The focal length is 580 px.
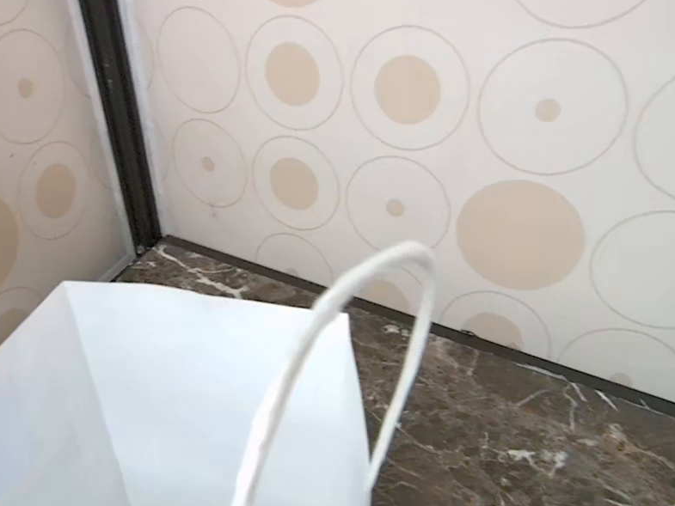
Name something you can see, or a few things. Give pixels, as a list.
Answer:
- white cord handle (398, 252)

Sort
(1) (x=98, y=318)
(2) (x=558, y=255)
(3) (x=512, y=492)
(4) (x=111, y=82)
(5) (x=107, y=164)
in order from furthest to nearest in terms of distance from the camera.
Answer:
(5) (x=107, y=164)
(4) (x=111, y=82)
(2) (x=558, y=255)
(3) (x=512, y=492)
(1) (x=98, y=318)

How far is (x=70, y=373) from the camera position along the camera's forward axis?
8.69 inches

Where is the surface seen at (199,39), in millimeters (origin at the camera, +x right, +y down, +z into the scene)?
(-143, -203, 575)

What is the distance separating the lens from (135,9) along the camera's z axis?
0.59m

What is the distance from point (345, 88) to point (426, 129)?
0.267 feet

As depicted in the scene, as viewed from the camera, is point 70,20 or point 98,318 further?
point 70,20

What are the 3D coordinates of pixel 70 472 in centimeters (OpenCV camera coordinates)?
(-11.4, 8.8, 22.8)

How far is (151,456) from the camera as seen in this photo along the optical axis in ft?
0.82

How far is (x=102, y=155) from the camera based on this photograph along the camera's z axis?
2.152 feet

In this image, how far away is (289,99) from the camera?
0.57m

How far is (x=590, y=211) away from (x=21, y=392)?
459 millimetres

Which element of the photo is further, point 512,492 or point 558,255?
point 558,255

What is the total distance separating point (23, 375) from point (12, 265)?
43.0cm

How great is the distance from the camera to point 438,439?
49.7 centimetres

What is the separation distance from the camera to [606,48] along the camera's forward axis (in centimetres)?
45.3

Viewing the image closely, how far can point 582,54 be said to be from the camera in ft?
1.51

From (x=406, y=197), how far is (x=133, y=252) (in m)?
0.38
